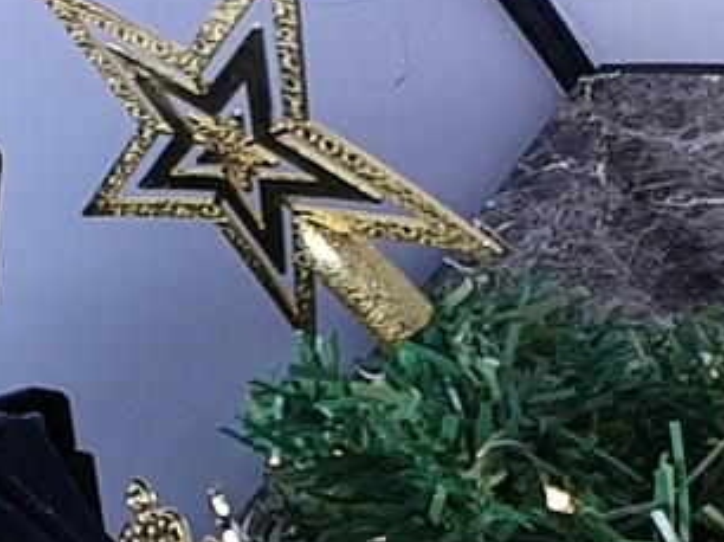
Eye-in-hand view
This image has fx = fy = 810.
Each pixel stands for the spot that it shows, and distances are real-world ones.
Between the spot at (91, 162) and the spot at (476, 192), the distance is 35.3 cm.
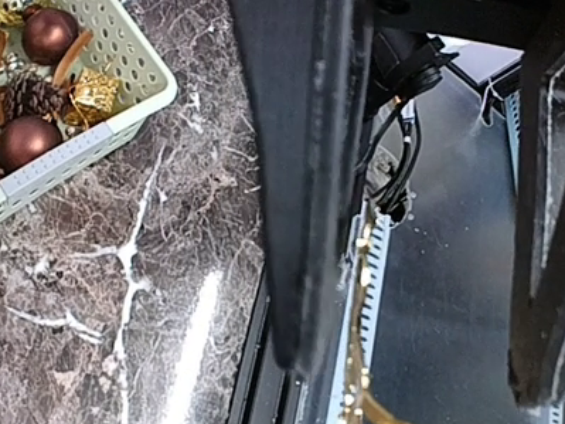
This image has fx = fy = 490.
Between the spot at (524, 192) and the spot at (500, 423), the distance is 52.3 cm.
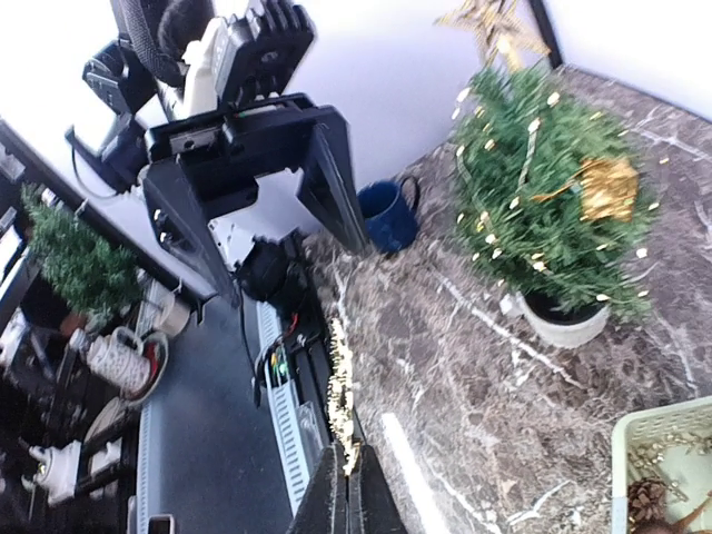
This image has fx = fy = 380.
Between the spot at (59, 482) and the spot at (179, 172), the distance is 96.7 cm.
